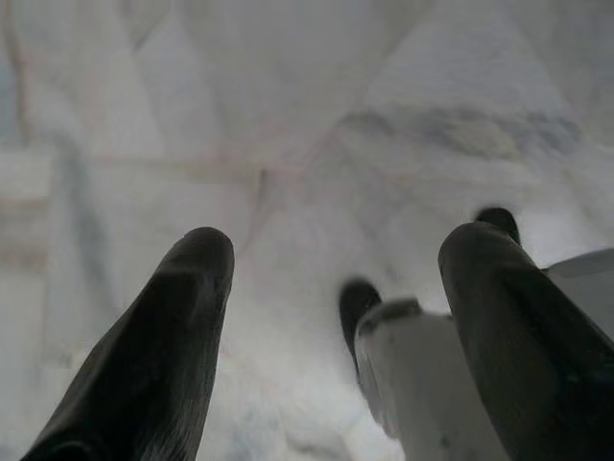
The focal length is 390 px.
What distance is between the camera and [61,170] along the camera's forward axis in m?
0.625

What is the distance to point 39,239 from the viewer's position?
627mm

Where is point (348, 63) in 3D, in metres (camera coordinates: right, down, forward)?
(0.058, -0.253, 0.599)

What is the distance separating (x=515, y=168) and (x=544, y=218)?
3.52 inches

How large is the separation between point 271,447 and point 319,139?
48.8 centimetres

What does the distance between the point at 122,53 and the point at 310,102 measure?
12.25 inches

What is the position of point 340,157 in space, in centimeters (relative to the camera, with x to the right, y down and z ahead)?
(4.5, -11.0, 60.4)

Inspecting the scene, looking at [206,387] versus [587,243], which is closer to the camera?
[206,387]

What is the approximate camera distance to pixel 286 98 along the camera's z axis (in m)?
0.603

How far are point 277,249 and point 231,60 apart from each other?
0.983 feet

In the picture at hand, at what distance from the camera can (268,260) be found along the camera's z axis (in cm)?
61.0

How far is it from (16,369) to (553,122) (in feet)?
3.061

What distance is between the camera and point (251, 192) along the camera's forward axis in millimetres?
608

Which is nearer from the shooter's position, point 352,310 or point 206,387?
point 206,387

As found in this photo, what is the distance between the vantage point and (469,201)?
602mm

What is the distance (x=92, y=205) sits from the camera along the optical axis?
2.045 feet

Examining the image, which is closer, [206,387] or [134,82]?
[206,387]

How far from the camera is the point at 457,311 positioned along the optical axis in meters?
0.096

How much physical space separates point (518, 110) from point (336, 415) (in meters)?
0.549

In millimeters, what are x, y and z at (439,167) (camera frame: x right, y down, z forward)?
(198, -95, 601)

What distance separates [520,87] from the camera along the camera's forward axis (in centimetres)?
59.6
